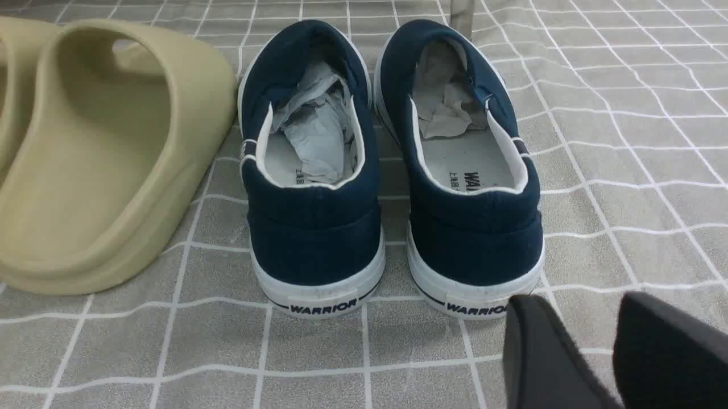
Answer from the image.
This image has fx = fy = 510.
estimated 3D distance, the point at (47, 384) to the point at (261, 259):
11cm.
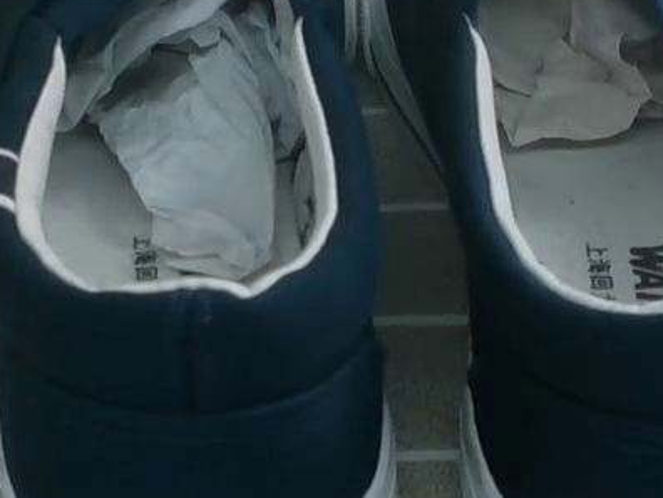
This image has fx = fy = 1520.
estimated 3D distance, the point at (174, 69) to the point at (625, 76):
10cm.
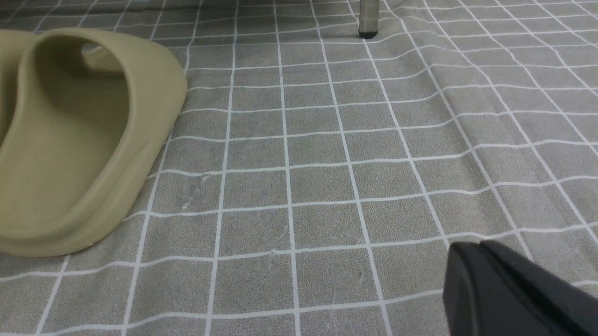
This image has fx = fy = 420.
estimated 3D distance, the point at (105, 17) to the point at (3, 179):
34cm.
